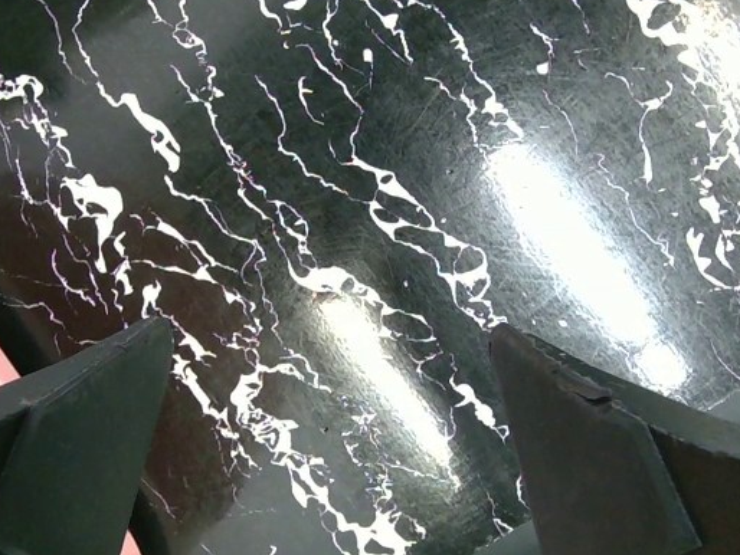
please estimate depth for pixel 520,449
Approx. 0.132 meters.
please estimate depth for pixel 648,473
Approx. 0.080 meters.
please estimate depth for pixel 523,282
Approx. 0.303 meters.
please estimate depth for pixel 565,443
Approx. 0.107 meters.
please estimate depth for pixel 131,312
Approx. 0.320 meters.
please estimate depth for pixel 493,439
Approx. 0.315 meters.
